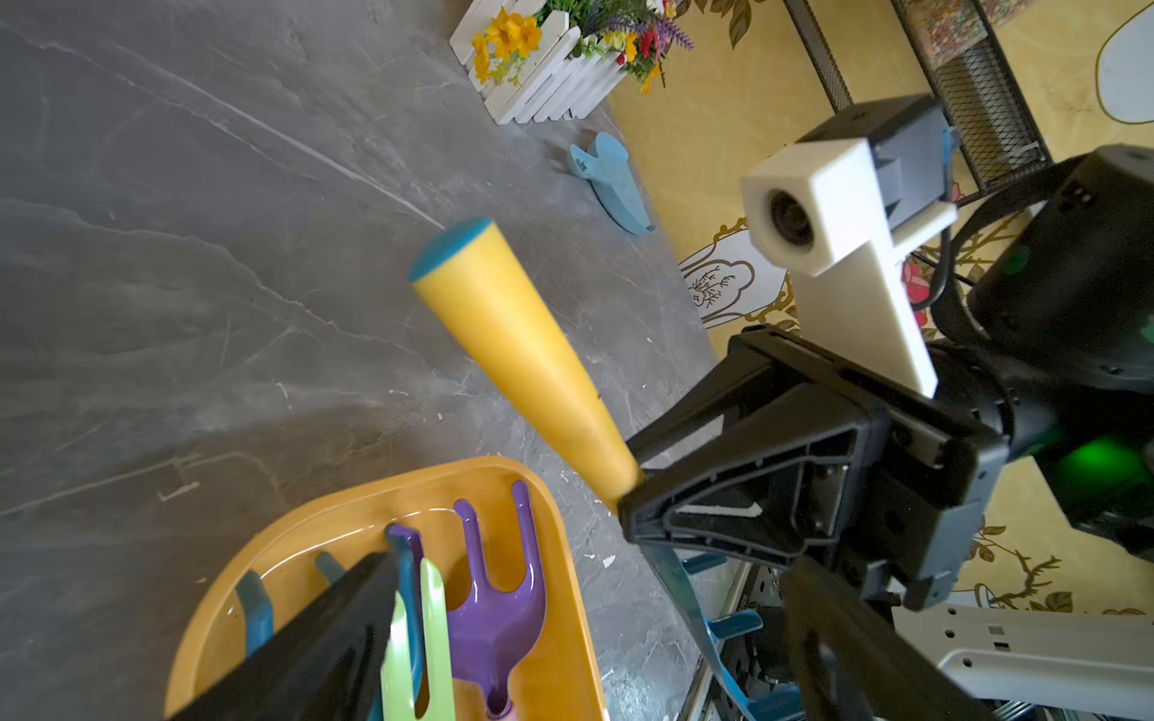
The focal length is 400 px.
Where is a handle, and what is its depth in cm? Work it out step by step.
Location: (518, 337)
Edges: (499, 388), (570, 345)
Size in pixels = sqrt((570 - 499)^2 + (388 - 345)^2) = 83 px
Real size ≈ 2.1 cm
Distance = focal length * real size / size in pixels = 400 * 2.1 / 83 = 10.1 cm
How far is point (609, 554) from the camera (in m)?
0.347
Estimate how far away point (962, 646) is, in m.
0.315
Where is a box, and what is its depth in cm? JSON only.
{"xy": [374, 493], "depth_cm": 17.2}
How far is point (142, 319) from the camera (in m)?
0.186
